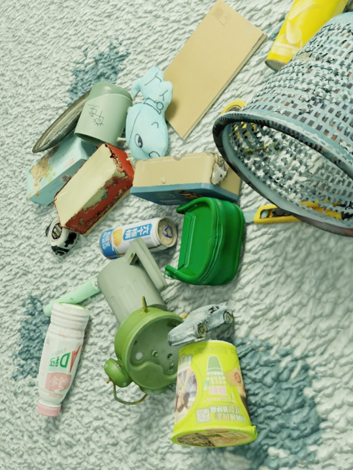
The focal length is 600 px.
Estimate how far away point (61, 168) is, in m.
1.181
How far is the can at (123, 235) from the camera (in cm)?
100.0
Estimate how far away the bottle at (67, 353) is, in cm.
106.1
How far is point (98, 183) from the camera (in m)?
1.062
